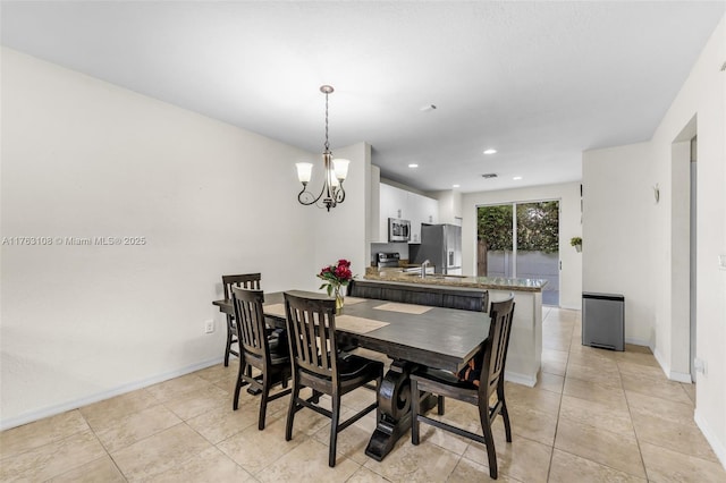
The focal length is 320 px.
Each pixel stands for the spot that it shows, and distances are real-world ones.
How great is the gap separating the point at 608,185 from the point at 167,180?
505cm

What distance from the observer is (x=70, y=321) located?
243 cm

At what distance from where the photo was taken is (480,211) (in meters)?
7.34

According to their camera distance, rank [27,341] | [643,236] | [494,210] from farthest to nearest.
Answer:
[494,210]
[643,236]
[27,341]

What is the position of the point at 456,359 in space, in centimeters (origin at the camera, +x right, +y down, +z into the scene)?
(45, 57, 155)

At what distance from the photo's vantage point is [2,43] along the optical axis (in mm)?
2117

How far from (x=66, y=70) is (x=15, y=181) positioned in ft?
2.96

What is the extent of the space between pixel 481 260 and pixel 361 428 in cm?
588

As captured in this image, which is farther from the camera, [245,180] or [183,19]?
[245,180]

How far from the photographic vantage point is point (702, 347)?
2127 millimetres

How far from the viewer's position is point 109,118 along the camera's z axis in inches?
103

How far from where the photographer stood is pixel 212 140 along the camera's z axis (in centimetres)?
329

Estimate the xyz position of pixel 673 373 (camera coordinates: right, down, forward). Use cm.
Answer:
(282, 120, 293)

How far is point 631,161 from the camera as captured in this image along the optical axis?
396cm

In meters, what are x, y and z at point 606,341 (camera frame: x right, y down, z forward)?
(2.90, 1.20, 3.83)

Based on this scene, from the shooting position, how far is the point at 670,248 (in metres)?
2.93

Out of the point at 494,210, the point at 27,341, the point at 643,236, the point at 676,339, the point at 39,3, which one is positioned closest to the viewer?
the point at 39,3

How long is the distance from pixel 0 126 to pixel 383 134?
3069 mm

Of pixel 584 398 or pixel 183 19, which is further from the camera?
pixel 584 398

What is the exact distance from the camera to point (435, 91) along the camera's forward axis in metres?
2.63

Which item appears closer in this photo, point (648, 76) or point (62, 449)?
point (62, 449)

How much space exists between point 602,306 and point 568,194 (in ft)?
10.3

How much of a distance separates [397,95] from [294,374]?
7.55ft
